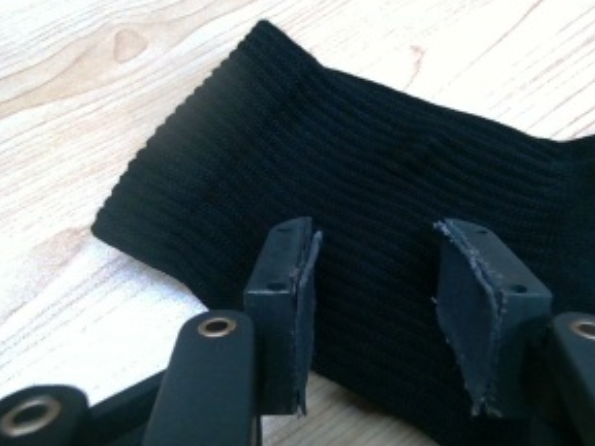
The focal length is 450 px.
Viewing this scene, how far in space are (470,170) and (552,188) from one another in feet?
0.066

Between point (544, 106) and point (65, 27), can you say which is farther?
point (65, 27)

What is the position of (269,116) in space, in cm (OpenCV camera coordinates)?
(-0.7, -2.7, 11.6)

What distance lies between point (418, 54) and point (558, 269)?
0.283ft

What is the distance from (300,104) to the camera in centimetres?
11.9

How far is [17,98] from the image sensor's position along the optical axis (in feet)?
0.490

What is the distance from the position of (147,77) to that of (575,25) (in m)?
0.146

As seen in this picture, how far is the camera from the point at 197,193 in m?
0.104

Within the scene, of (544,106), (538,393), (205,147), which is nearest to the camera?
(538,393)

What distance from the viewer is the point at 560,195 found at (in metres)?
0.103

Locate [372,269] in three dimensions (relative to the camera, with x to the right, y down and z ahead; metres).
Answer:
(0.016, 0.010, 0.096)

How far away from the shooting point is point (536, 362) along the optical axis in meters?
0.067

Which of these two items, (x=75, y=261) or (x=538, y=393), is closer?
(x=538, y=393)

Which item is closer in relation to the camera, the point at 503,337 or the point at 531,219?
the point at 503,337

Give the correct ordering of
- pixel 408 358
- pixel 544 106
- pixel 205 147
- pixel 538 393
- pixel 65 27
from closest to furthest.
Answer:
pixel 538 393
pixel 408 358
pixel 205 147
pixel 544 106
pixel 65 27

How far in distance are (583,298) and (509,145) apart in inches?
1.59

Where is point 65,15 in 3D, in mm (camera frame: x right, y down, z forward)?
(-81, -73, 166)

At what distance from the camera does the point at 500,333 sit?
0.068 meters

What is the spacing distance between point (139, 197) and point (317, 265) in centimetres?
4.3

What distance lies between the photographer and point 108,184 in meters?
0.133

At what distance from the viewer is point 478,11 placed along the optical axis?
6.09 inches

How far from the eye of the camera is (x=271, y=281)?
0.075m

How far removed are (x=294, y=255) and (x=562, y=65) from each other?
12.0cm
